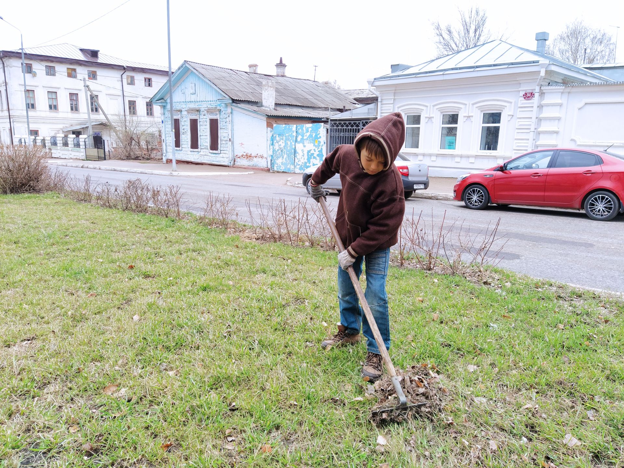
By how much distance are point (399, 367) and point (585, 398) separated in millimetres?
1168

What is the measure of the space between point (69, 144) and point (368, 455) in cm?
4129

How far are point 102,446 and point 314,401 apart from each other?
1.22 metres

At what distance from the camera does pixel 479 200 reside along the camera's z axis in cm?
1151

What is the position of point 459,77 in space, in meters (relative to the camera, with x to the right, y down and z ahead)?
(5.80, -6.16, 17.00)

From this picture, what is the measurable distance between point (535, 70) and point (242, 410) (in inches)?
652

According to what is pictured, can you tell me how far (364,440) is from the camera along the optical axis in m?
2.42

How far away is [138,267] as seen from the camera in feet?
17.1

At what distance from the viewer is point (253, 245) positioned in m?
6.38

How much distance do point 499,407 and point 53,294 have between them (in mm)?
4087

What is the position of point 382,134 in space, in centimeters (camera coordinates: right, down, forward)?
(44, -62, 271)

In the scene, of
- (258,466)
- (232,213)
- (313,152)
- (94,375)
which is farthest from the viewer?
(313,152)

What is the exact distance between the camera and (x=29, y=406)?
262 cm

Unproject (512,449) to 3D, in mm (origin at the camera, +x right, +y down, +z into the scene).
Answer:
(1096, 1178, 2363)

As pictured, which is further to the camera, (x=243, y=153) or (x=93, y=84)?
(x=93, y=84)

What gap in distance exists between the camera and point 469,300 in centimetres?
436

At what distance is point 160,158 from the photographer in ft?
107

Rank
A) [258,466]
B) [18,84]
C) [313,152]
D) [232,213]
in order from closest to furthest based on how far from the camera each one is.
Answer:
1. [258,466]
2. [232,213]
3. [313,152]
4. [18,84]

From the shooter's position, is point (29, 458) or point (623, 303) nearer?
point (29, 458)

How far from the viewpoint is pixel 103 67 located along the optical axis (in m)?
47.4

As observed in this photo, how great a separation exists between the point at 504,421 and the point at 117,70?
54928 millimetres

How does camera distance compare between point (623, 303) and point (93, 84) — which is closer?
point (623, 303)

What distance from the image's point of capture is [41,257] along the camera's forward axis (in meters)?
5.50
